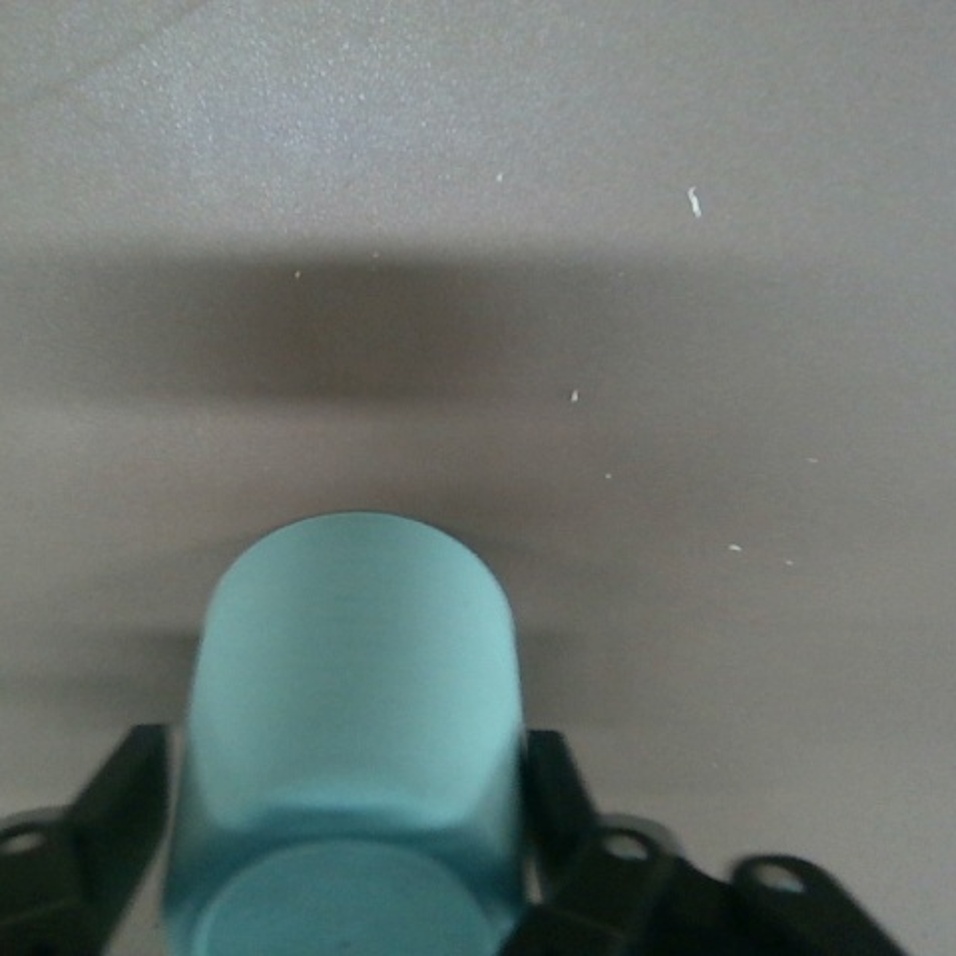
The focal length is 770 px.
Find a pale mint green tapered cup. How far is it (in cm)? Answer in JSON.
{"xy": [347, 825], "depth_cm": 10.8}
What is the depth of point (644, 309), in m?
0.163
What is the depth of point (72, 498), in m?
0.173
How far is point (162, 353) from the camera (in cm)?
16.3
